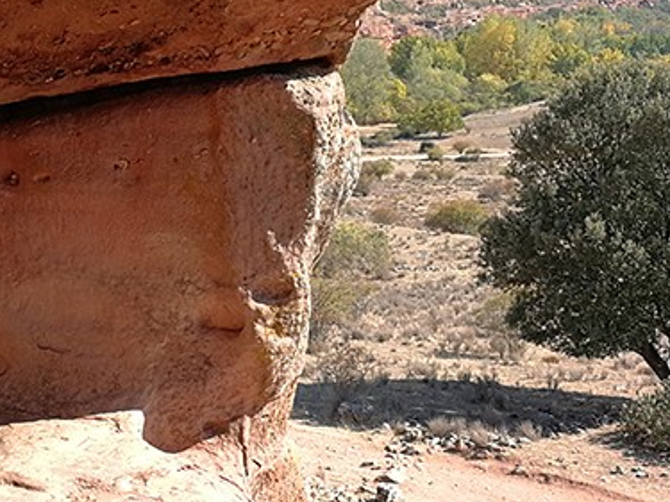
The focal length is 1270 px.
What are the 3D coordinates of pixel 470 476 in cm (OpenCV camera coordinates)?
(82, 136, 767)

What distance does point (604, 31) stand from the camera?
49.3 meters

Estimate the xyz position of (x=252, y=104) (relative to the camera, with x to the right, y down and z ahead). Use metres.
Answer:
(-0.27, -0.48, 4.19)

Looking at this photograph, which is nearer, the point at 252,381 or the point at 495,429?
the point at 252,381

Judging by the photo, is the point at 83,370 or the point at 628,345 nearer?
the point at 83,370

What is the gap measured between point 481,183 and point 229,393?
19.9 meters

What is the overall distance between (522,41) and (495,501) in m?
38.2

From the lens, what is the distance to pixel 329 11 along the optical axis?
159 inches

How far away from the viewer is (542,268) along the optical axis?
36.9 feet

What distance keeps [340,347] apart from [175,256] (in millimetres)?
8023

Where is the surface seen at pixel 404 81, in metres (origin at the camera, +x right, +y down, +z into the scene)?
(2.11, -5.14, 38.87)

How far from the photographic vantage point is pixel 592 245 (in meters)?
10.8

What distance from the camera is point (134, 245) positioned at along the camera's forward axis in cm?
431

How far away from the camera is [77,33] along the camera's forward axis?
3.79m

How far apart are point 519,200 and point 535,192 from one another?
1.00 ft

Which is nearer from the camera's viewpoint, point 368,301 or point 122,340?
point 122,340

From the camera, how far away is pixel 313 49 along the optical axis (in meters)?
4.28

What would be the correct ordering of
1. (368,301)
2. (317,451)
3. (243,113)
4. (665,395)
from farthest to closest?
(368,301), (665,395), (317,451), (243,113)

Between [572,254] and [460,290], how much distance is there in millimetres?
4828

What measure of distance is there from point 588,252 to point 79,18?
7.71 metres

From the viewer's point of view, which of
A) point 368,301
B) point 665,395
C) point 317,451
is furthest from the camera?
point 368,301

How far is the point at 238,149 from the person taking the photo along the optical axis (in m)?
4.22

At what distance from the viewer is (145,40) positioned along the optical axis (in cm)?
386
